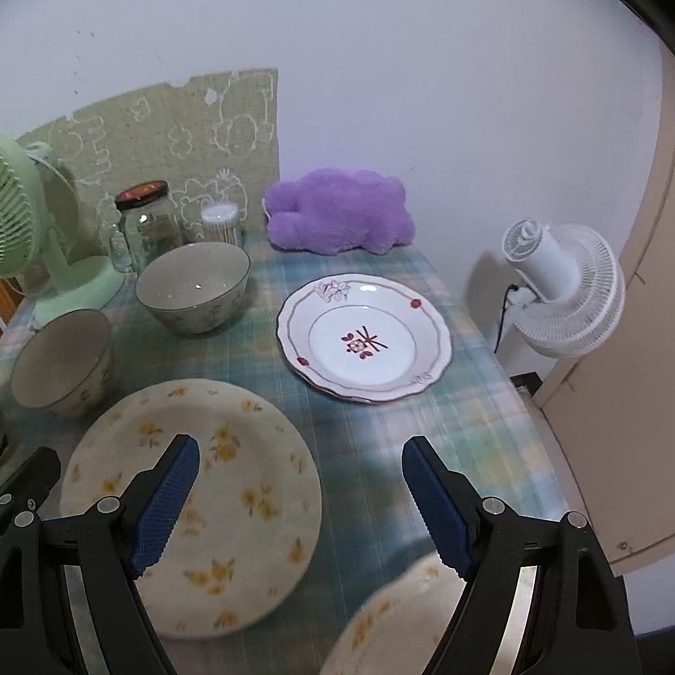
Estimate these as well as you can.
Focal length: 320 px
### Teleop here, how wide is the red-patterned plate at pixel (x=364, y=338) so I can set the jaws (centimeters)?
approximately 17.2 cm

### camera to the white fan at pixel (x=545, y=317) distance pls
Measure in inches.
approximately 18.5 in

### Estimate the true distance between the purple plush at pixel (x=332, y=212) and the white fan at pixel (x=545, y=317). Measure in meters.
approximately 0.442 m

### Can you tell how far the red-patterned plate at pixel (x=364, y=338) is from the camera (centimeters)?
approximately 33.3 cm

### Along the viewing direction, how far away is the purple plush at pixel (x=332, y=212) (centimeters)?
approximately 41.3 cm

